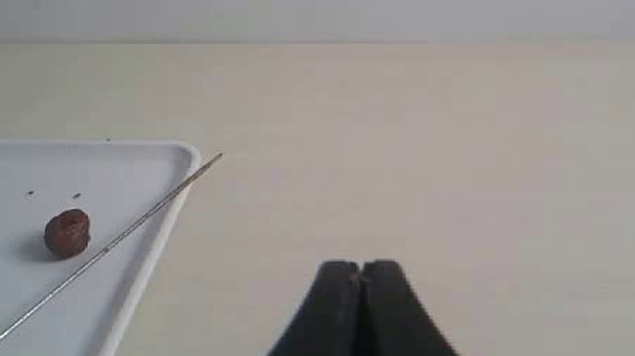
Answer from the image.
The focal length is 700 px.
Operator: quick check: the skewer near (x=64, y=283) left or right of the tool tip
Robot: Left, as far as I can tell.
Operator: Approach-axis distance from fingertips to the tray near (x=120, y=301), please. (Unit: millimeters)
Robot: 234 millimeters.
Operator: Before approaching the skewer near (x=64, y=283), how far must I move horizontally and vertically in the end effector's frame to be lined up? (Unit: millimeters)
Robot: Move the gripper 167 millimeters to the left and 160 millimeters down.
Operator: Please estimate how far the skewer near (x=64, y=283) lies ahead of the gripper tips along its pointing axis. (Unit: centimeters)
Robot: About 24.9 centimeters along the axis.
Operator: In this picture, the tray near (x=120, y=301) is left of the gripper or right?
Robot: Hmm, left.
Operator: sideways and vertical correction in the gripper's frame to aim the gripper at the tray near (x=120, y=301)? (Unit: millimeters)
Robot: To line the gripper up with the tray near (x=120, y=301) in its own frame, it should move 130 millimeters to the left and 162 millimeters down.
